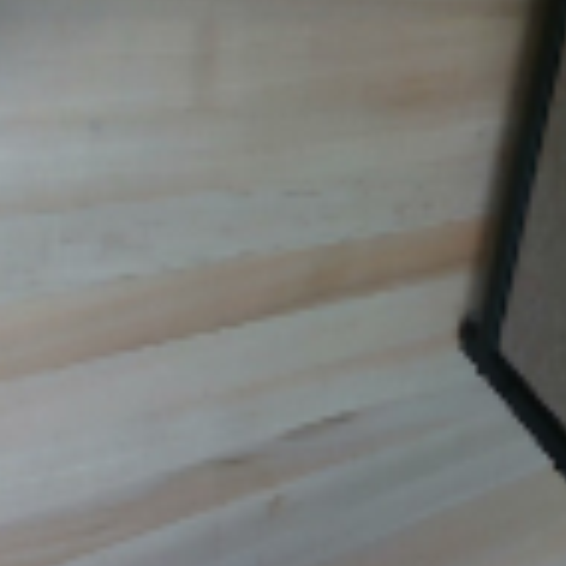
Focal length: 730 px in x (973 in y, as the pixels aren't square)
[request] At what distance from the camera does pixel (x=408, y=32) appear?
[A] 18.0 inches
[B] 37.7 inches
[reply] [A] 18.0 inches
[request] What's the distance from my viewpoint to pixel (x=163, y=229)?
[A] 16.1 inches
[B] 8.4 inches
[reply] [A] 16.1 inches
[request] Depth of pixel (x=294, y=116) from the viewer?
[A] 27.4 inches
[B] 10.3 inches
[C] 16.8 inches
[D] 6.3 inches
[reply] [C] 16.8 inches
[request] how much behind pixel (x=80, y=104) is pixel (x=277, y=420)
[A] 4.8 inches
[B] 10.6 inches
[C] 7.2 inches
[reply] [A] 4.8 inches
